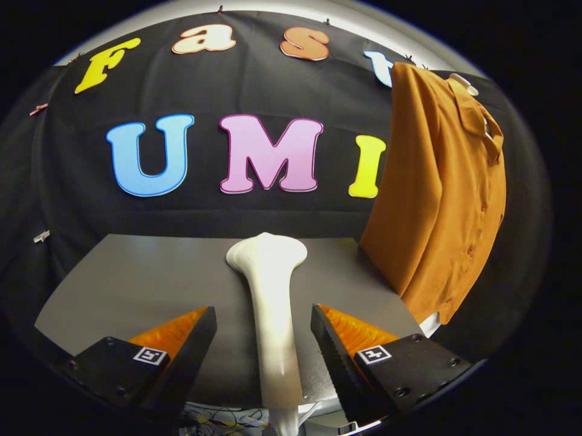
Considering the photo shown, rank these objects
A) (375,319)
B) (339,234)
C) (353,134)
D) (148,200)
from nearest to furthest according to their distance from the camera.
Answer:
(375,319)
(148,200)
(353,134)
(339,234)

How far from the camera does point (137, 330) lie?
0.128 m

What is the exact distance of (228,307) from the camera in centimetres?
19.4

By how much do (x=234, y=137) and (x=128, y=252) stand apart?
0.479 meters

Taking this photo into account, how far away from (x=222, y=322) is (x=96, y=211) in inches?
27.87

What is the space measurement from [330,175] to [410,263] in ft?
1.780

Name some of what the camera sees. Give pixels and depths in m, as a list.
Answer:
- grey table [134, 284]: 0.189 m
- white garment steamer [270, 303]: 0.174 m

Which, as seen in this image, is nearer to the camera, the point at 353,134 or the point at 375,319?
the point at 375,319

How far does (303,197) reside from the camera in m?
0.721

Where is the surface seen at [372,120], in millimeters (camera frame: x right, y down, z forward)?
(346, -456, 670)

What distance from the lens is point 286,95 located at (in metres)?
0.537

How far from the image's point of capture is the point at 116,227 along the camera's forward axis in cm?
51.6

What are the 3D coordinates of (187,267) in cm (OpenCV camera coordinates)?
(-14.5, 8.2, 24.6)

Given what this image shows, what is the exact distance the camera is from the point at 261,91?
0.507m

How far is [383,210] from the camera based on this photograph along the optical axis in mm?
264

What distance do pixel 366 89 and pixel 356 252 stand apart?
749 millimetres

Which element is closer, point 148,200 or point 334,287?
point 334,287

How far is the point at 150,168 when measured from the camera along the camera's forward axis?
49.3 cm
